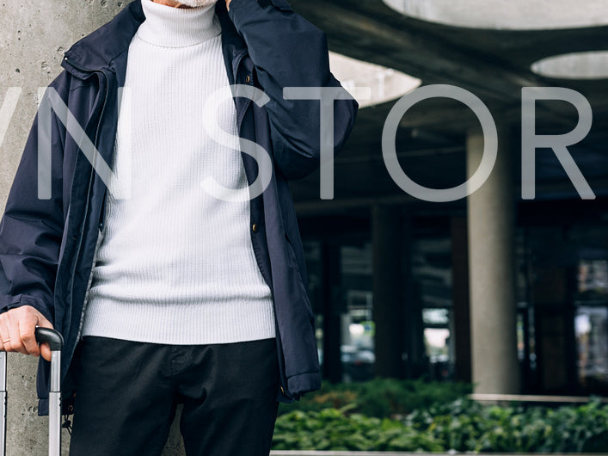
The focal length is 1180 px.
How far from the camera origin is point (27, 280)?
2557 mm

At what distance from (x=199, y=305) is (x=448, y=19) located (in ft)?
49.0

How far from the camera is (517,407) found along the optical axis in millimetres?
18048

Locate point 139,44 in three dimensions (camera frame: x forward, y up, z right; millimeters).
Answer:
(2839, 449, -401)

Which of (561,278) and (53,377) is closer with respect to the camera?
(53,377)

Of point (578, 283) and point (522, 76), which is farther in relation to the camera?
point (578, 283)

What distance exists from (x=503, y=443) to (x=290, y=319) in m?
11.2

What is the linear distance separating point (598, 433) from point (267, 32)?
11.4 meters

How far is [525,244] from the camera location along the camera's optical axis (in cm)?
3577

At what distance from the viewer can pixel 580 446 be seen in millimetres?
13207

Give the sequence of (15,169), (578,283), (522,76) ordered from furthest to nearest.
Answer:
(578,283), (522,76), (15,169)

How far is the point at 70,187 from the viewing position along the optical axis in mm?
2670

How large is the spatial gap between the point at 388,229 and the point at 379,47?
60.3ft

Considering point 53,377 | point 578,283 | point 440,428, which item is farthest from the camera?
point 578,283

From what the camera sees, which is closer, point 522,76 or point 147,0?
point 147,0

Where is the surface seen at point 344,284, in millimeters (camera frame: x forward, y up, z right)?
(41340, -1942, 1381)

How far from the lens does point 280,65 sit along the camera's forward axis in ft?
8.76

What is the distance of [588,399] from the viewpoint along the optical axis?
18135 millimetres

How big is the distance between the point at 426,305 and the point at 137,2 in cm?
3639

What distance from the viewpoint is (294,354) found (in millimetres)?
2636

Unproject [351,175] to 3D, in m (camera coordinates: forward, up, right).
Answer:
(32.52, 1.43, 1.29)

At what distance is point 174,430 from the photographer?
3031 mm

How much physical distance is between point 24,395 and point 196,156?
2.55 feet
